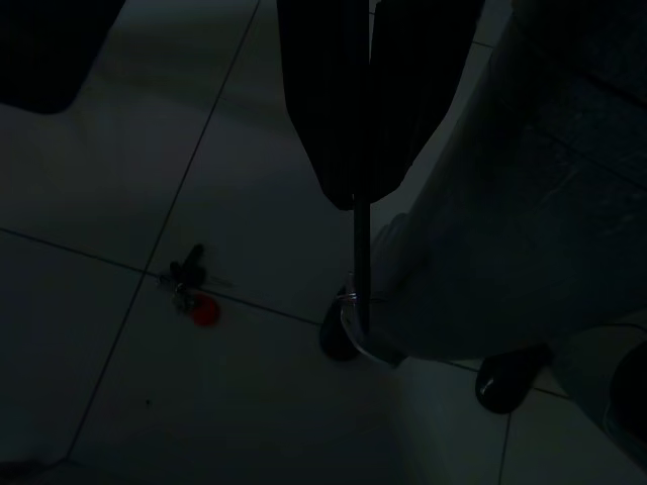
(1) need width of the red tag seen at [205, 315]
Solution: 3.6 cm.
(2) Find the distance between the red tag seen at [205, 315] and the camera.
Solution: 55.6 cm.
